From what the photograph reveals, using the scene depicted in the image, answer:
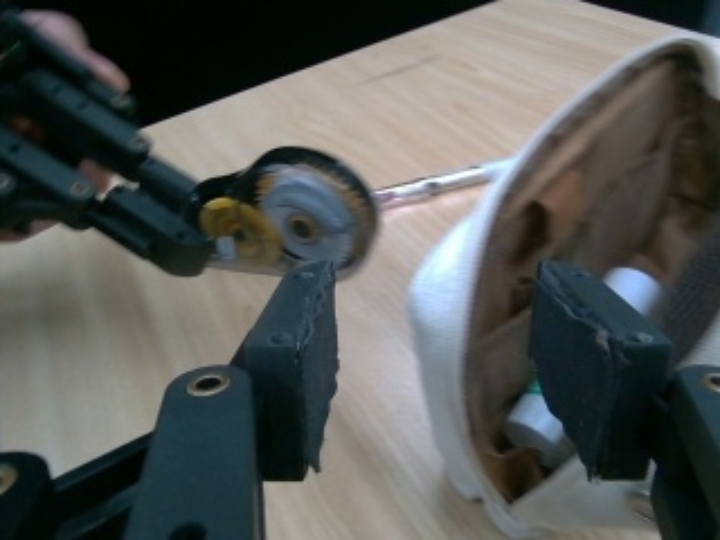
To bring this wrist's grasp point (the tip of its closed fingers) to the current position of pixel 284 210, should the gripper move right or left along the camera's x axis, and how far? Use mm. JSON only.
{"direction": "left", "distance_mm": 41}

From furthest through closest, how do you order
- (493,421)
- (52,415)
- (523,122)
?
(523,122) > (52,415) > (493,421)

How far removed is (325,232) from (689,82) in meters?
0.19

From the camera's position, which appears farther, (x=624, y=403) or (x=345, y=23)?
(x=345, y=23)

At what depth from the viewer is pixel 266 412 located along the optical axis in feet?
0.24

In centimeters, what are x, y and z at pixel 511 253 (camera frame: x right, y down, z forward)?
(5.1, -0.6, 16.1)

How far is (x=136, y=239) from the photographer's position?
0.574 feet

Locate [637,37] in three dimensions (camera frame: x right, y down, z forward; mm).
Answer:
(261, -219, 440)

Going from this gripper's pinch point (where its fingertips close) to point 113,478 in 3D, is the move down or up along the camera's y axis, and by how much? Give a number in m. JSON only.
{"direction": "down", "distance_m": 0.019}

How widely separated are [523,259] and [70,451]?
21.3 centimetres

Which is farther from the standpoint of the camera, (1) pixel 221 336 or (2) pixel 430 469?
(1) pixel 221 336

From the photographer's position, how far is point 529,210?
0.508 ft

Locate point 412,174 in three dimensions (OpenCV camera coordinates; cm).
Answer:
(3.7, -6.6, 33.6)

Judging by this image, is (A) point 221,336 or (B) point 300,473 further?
(A) point 221,336

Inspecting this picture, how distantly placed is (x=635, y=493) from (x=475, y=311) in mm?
64

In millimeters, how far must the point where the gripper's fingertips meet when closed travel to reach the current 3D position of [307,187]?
62

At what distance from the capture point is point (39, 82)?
0.18 m

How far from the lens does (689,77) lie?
0.22 m

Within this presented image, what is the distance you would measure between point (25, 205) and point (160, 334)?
0.387 ft

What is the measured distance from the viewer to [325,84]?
45.8 cm

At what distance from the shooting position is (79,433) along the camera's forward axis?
23.2 centimetres

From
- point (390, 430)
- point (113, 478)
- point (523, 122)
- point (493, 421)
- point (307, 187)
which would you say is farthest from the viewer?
point (523, 122)

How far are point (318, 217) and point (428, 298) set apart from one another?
0.05 meters

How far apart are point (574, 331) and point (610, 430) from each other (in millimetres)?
16

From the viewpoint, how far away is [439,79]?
0.43 meters

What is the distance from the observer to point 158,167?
0.19 meters

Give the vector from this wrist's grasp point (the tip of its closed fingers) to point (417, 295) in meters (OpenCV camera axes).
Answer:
(-0.001, -0.001, 0.023)
